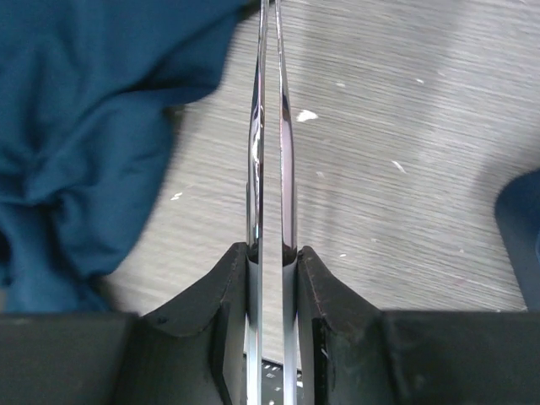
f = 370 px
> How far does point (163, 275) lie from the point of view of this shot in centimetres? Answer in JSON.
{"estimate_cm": 28.3}
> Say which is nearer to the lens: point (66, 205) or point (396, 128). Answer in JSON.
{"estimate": "point (396, 128)"}
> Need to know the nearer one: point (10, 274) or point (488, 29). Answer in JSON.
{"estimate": "point (488, 29)"}
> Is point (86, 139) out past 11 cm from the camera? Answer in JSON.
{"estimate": true}
